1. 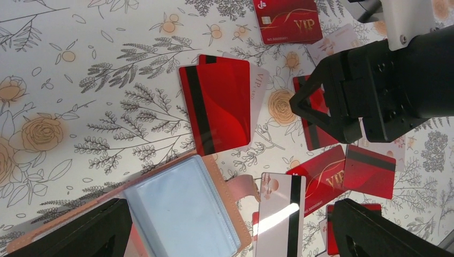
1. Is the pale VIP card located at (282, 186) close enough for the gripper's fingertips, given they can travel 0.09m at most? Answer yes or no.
No.
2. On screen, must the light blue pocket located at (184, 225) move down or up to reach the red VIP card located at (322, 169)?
Up.
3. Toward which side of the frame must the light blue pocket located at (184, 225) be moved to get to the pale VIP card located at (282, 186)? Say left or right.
Right.
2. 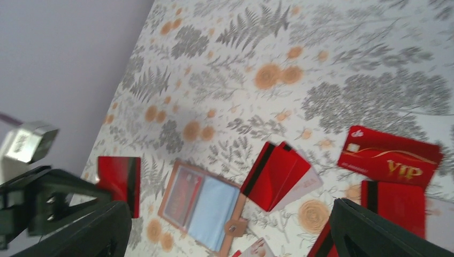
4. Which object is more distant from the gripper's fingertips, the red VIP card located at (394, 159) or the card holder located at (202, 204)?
The card holder.
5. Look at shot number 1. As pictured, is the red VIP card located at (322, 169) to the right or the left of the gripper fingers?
Right.
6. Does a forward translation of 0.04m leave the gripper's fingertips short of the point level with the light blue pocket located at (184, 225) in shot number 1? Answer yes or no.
Yes.
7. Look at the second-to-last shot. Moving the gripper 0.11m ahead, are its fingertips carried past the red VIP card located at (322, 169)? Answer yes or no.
No.
